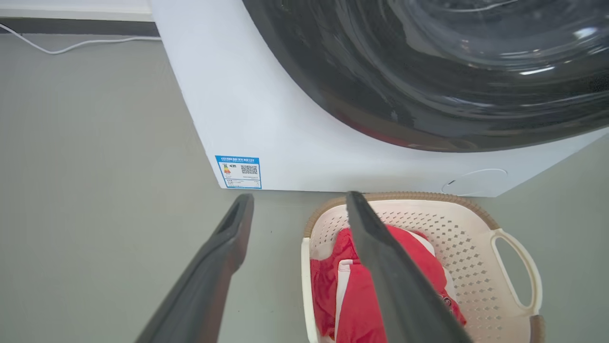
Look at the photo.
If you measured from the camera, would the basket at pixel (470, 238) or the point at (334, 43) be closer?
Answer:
the point at (334, 43)
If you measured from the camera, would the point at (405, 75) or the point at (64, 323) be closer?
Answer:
the point at (405, 75)
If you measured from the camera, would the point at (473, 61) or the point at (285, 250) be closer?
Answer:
the point at (473, 61)
